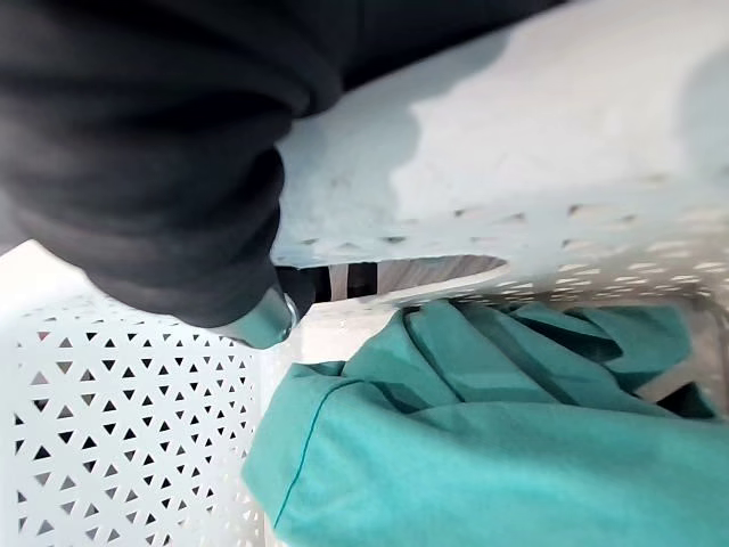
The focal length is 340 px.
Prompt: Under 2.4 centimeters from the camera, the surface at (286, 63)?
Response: no

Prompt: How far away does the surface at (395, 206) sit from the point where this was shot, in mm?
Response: roughly 73 millimeters

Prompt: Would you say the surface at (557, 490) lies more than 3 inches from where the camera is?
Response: yes

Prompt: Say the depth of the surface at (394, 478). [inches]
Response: roughly 5.3 inches

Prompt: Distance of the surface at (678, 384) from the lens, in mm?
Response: roughly 151 millimeters

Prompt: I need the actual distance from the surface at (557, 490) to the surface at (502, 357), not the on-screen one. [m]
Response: roughly 0.049 meters

